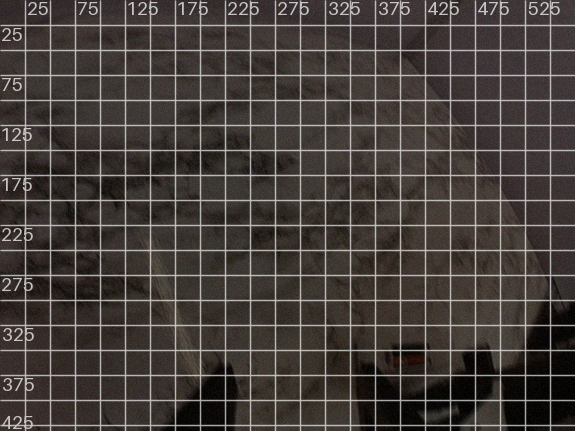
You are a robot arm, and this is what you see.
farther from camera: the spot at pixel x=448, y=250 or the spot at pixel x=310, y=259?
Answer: spot at pixel x=448, y=250
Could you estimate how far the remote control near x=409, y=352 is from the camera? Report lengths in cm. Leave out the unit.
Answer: 25.0
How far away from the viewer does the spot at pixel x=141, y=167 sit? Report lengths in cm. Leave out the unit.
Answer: 24.2
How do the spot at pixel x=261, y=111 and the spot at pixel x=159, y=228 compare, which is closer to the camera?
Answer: spot at pixel x=159, y=228
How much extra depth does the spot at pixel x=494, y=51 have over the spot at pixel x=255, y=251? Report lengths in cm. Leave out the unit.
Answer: 30.9
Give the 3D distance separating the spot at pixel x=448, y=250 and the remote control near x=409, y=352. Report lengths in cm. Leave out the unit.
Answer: 18.9
